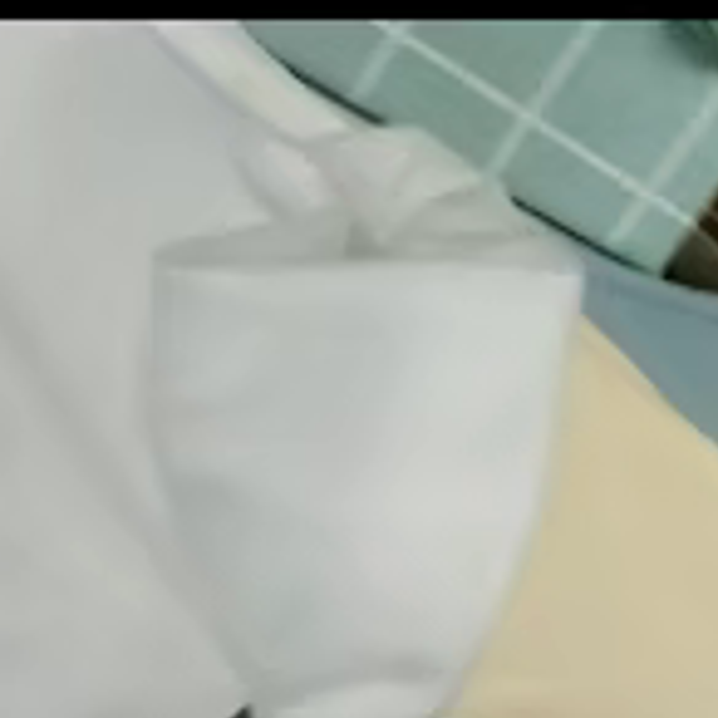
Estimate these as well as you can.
Along the viewing direction, how far away is the spot at pixel (469, 61)? Measure in inches.
Answer:
15.6 inches
Distance of the spot at pixel (479, 125) from the lens? Measure in inches.
Answer:
15.9 inches
Distance of the spot at pixel (440, 90) from the lens? Measure in inches.
Answer:
15.7 inches
how far is the spot at pixel (410, 71) from the spot at pixel (440, 90) in real life
Measure in inches.
Answer:
0.5 inches
Camera distance of the spot at pixel (464, 125)? Measure in inches.
Answer:
15.8 inches
Estimate how far from the lens the spot at pixel (410, 71) is. Measure in inches.
Answer:
15.5 inches
What's the distance to the spot at pixel (533, 130) from the camera position? Measure in inches.
Answer:
16.1 inches
I want to know how far the spot at pixel (612, 322) is from the camera. Measure in inches.
Answer:
17.1 inches
